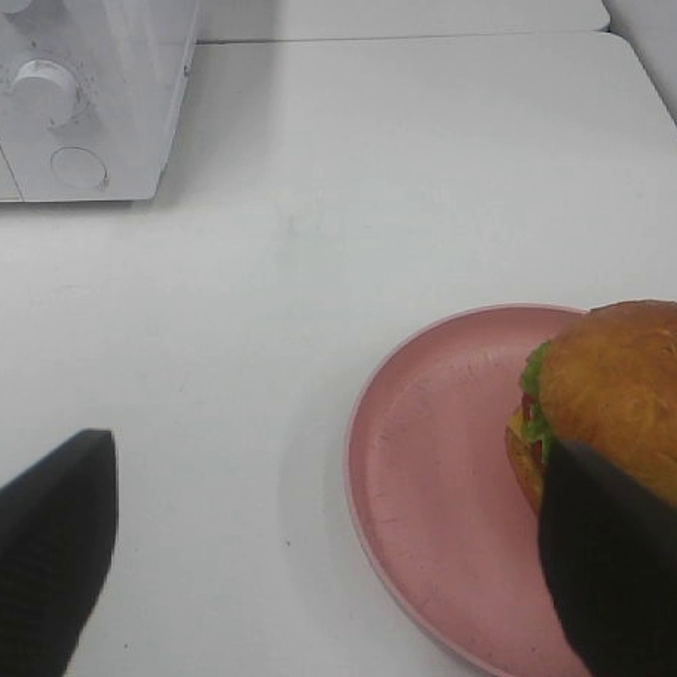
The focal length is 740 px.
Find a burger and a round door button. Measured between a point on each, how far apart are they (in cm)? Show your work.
Burger: pixel (649, 380), depth ≈ 30.6 cm
Round door button: pixel (74, 165), depth ≈ 50.2 cm
Offset across the image ≈ 32.8 cm
Depth offset = 50.2 − 30.6 = 19.6 cm
Straight-line distance = √(offset across the image² + depth offset²) = √(32.8² + 19.6²) = 38.2 cm
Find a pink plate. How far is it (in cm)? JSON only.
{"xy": [444, 520], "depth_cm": 36.6}
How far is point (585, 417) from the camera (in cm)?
31.9
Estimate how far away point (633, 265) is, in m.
0.489
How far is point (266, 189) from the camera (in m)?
0.553
